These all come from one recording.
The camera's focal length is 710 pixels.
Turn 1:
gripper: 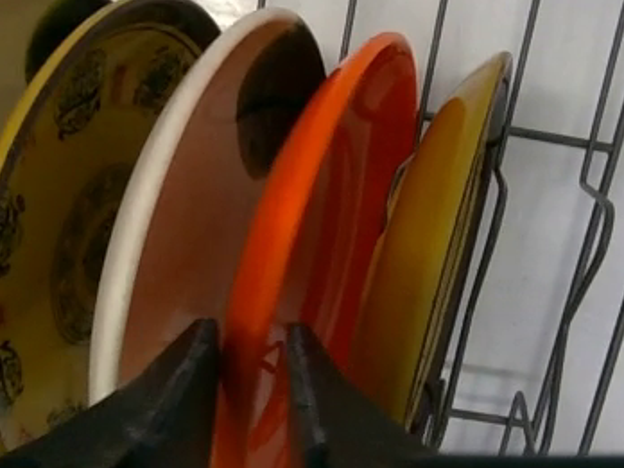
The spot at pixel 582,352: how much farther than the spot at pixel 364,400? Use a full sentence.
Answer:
The range offset of the spot at pixel 582,352 beyond the spot at pixel 364,400 is 19.0 cm.
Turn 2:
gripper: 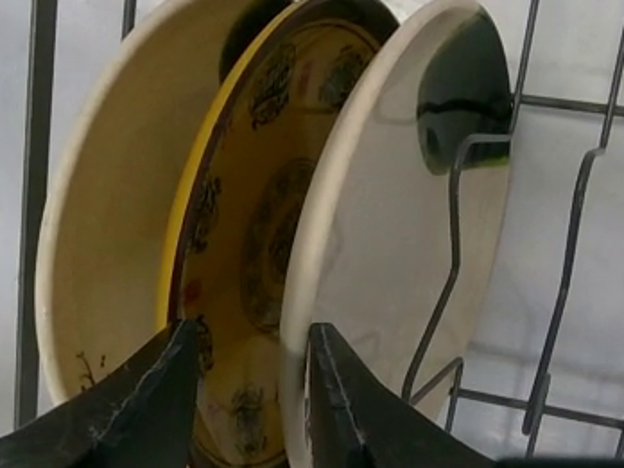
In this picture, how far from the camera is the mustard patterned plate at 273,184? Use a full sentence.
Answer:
In this image, the depth of the mustard patterned plate at 273,184 is roughly 18.9 cm.
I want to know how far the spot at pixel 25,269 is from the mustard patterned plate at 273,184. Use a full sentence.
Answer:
The direct distance between the spot at pixel 25,269 and the mustard patterned plate at 273,184 works out to 17.5 cm.
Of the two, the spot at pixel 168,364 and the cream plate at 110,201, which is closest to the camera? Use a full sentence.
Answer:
Checking the spot at pixel 168,364 against the cream plate at 110,201, the one with less depth is the spot at pixel 168,364.
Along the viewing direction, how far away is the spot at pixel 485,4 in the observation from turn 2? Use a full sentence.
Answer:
The range from the camera to the spot at pixel 485,4 in the observation from turn 2 is 25.9 cm.
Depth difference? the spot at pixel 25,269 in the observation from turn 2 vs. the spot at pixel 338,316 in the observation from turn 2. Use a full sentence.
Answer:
How much farther the spot at pixel 25,269 in the observation from turn 2 is than the spot at pixel 338,316 in the observation from turn 2 from the camera: 15.1 cm.
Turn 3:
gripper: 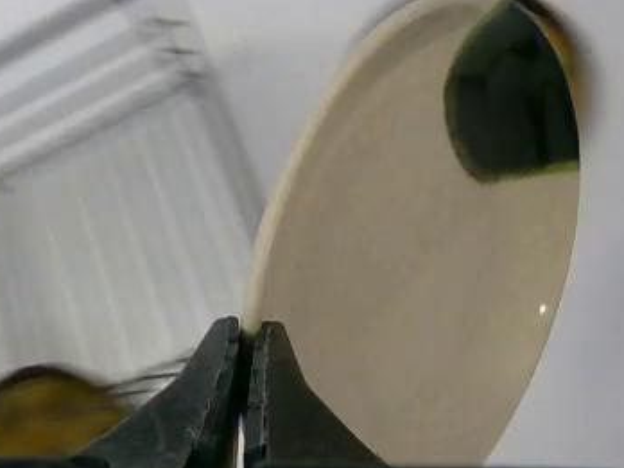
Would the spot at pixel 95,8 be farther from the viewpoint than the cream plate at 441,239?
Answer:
yes
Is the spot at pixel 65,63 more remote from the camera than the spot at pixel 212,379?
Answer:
yes
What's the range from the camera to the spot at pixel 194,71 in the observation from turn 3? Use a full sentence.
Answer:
The distance between the camera and the spot at pixel 194,71 in the observation from turn 3 comes out to 53.1 cm.
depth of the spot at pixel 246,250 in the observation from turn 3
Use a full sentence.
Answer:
Along the camera's viewing axis, the spot at pixel 246,250 in the observation from turn 3 is 48.9 cm out.
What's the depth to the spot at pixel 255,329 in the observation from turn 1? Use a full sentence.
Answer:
The distance between the camera and the spot at pixel 255,329 in the observation from turn 1 comes out to 13.9 cm.
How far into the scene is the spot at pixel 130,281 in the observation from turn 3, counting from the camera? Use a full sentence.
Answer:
Along the camera's viewing axis, the spot at pixel 130,281 in the observation from turn 3 is 50.4 cm out.
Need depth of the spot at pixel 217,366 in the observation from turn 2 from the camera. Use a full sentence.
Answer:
The picture puts the spot at pixel 217,366 in the observation from turn 2 at a depth of 17.7 cm.
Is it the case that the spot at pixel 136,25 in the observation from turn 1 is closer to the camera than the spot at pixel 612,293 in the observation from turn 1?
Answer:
yes
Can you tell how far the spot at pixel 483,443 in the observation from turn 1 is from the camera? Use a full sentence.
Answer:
In camera coordinates, the spot at pixel 483,443 in the observation from turn 1 has a depth of 29.5 cm.
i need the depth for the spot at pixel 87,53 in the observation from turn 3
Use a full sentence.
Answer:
The depth of the spot at pixel 87,53 in the observation from turn 3 is 55.7 cm.
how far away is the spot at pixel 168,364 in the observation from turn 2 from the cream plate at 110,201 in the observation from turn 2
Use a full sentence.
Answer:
The straight-line distance between the cream plate at 110,201 in the observation from turn 2 and the spot at pixel 168,364 in the observation from turn 2 is 6.3 cm.
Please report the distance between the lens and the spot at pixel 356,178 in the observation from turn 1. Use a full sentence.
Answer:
The distance between the camera and the spot at pixel 356,178 in the observation from turn 1 comes out to 20.8 cm.
